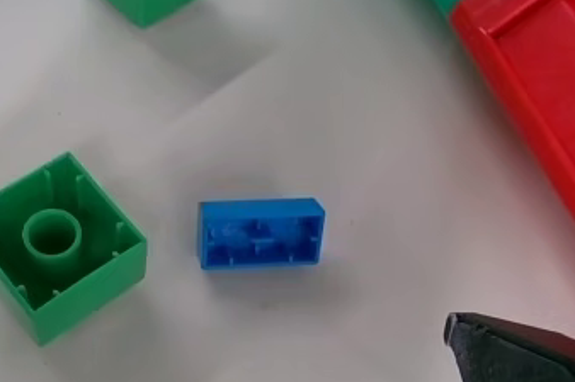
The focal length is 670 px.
The width across the small blue block at [259, 233] works out to two centimetres.
The small blue block at [259, 233] lies at roughly seventeen centimetres from the camera.
Measured from the camera, the larger block at [569, 44] is seventeen centimetres away.
A ruler laid along the small blue block at [259, 233] would read about three centimetres.
